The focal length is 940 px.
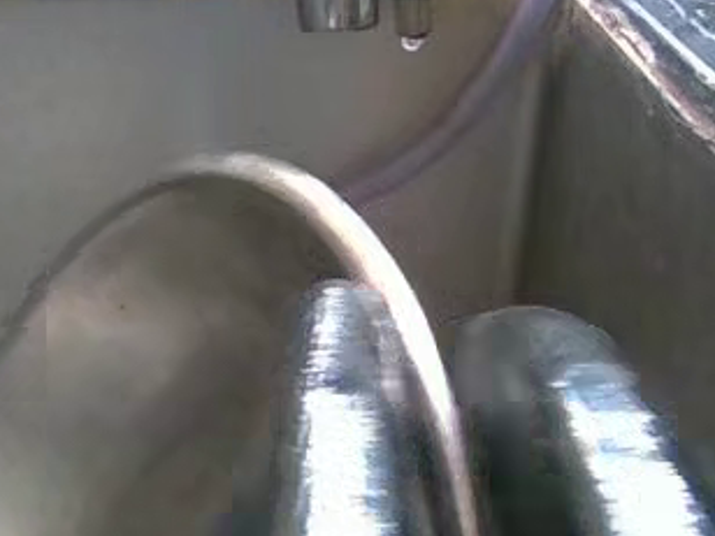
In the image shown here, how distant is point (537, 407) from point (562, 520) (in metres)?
0.013

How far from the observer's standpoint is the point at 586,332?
0.089 m

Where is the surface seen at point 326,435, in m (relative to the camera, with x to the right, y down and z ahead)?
(-0.002, 0.013, 0.072)

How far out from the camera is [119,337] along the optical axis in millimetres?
192

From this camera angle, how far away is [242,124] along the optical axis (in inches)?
15.48

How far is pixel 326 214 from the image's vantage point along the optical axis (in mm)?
127

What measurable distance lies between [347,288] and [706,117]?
0.614 feet

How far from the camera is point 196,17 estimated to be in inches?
14.74

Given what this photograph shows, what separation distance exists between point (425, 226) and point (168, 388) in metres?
0.239

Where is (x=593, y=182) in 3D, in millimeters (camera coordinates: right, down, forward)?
(84, -30, 337)

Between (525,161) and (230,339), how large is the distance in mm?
243

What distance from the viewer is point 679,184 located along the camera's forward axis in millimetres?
258

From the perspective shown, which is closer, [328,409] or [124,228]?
[328,409]

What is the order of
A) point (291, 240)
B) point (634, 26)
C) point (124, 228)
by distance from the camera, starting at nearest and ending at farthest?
point (291, 240) → point (124, 228) → point (634, 26)

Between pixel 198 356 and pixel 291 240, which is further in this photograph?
pixel 198 356

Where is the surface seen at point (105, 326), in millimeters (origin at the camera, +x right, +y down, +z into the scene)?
(-52, 12, 192)

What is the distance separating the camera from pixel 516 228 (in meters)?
0.412

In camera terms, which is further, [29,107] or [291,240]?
[29,107]

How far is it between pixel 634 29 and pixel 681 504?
0.283 meters

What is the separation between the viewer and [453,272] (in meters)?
0.424

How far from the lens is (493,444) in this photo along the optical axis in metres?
0.080

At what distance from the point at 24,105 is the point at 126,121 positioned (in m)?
0.042

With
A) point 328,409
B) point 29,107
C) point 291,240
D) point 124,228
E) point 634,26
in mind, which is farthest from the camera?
point 29,107
